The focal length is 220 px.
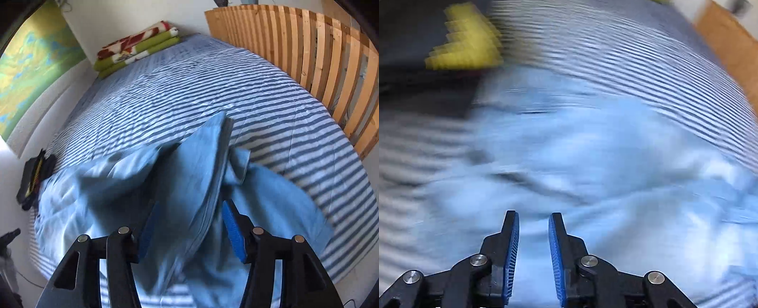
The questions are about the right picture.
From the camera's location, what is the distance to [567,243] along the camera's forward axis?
0.281 feet

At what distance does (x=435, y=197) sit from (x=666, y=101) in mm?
465

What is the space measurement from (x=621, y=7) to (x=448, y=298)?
0.89 meters

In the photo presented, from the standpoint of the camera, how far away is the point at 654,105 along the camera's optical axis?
16.49 inches

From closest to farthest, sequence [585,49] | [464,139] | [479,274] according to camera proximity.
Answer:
[479,274]
[464,139]
[585,49]

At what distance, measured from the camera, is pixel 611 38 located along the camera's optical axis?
0.51 metres

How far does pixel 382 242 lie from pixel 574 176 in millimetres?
247

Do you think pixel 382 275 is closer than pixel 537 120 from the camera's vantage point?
Yes

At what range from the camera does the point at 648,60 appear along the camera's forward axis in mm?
510

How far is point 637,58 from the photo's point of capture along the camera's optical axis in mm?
493

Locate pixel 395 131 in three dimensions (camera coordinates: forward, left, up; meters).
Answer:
(0.230, 0.233, 0.032)

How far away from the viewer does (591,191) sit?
260 mm

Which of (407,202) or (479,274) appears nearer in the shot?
(479,274)

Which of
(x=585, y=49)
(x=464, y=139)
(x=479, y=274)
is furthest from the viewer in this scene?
(x=585, y=49)

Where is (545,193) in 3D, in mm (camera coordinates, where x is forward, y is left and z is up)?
(242, 26, -45)

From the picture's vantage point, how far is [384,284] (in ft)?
0.48

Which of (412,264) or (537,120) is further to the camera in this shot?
(537,120)

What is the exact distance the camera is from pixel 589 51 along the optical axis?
0.44 metres

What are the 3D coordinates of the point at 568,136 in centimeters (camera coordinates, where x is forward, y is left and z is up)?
(28.4, 0.0, 2.3)

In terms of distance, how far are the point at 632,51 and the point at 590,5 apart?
0.25 meters

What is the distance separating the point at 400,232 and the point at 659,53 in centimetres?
71.1

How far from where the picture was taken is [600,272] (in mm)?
67

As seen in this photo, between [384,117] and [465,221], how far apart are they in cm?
20.2
